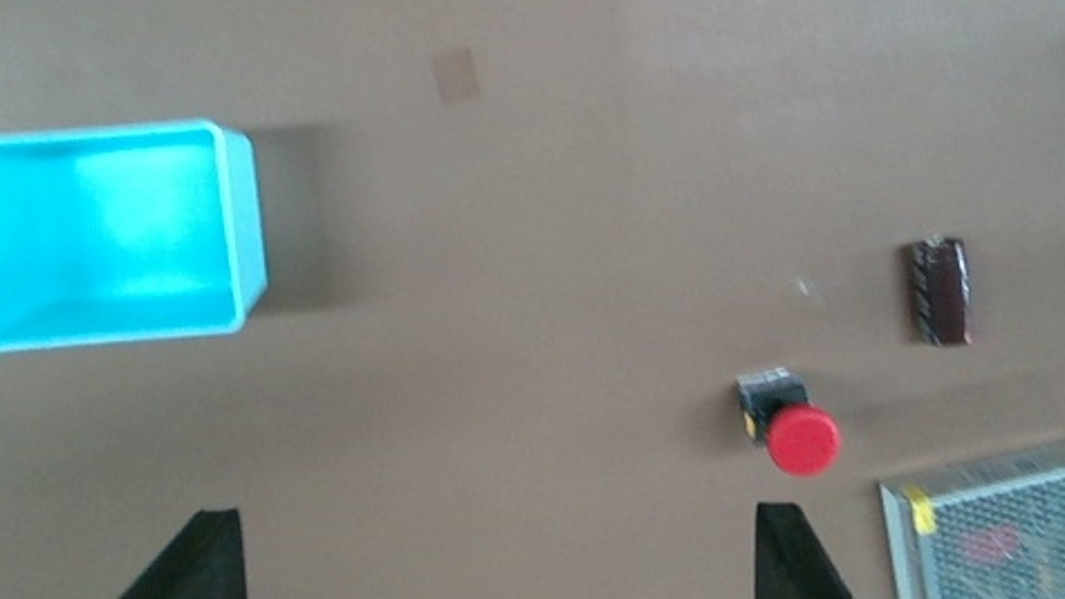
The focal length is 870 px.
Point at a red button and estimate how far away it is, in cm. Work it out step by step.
Pixel: (803, 436)
Endpoints: (767, 439), (839, 439)
Size in the image = 839 - 767 = 72 px
Actual size ≈ 3.8 cm
Depth = focal length * actual size / size in the image = 870 * 3.8 / 72 = 45.9 cm
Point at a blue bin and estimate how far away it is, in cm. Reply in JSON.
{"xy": [86, 234], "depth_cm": 51.2}
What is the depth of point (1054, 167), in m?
0.535
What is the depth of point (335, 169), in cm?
51.6
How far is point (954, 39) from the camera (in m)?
0.525
